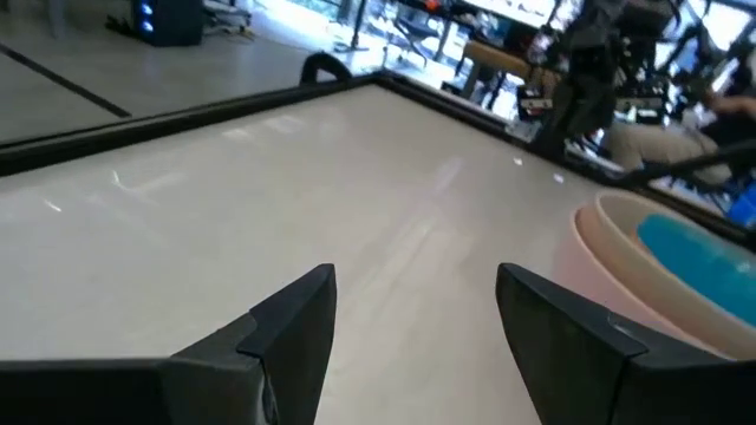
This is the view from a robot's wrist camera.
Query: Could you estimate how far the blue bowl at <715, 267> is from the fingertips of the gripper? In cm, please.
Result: 32.4 cm
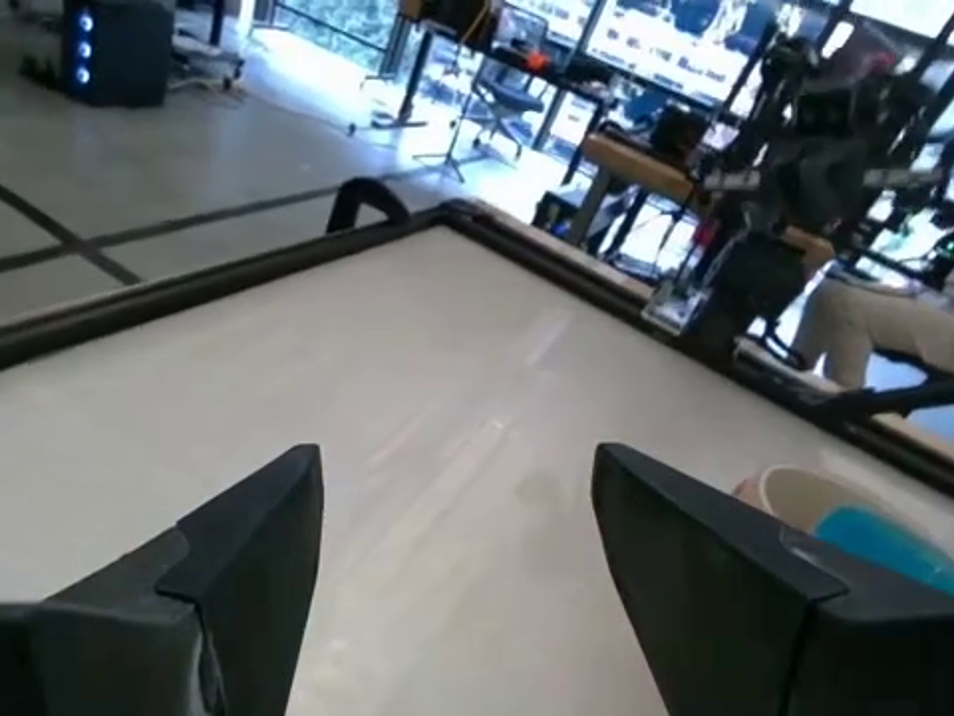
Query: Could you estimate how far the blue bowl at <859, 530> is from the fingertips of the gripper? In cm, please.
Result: 37.3 cm
